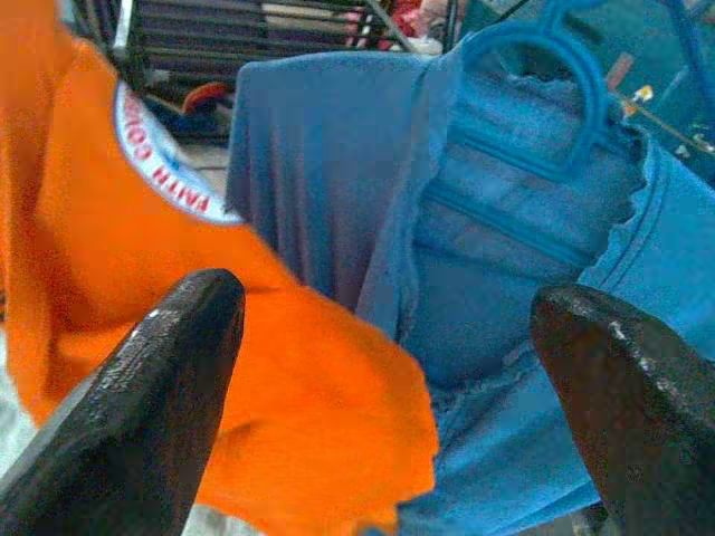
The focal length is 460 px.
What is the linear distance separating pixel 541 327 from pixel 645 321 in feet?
0.081

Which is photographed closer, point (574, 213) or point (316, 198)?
point (574, 213)

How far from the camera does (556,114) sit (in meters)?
0.235

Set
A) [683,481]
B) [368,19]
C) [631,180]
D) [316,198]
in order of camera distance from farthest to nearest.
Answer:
[368,19] > [316,198] > [631,180] > [683,481]

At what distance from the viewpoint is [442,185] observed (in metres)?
0.262

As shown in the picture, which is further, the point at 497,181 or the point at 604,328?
the point at 497,181

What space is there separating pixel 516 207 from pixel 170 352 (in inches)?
8.85

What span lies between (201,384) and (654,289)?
8.72 inches

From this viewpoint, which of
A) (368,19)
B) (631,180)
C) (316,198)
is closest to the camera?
(631,180)

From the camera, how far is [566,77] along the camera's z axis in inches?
9.18

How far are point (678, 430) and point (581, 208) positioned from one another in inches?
8.12

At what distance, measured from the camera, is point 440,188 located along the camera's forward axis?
0.862ft

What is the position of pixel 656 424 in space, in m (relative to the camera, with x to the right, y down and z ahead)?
(0.042, 0.023, 0.063)

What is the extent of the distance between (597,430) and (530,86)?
0.201m

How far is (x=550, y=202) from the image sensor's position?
0.812 ft

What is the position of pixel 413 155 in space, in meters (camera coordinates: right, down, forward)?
(0.031, -0.063, 0.256)

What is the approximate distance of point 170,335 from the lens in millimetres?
70

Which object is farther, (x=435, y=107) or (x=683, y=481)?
(x=435, y=107)

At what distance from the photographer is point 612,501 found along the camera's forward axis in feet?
0.242

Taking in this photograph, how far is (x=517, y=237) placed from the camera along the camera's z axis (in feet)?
0.839

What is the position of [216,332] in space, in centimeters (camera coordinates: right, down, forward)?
(-2.7, 1.2, 8.4)

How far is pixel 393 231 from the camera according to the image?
274mm
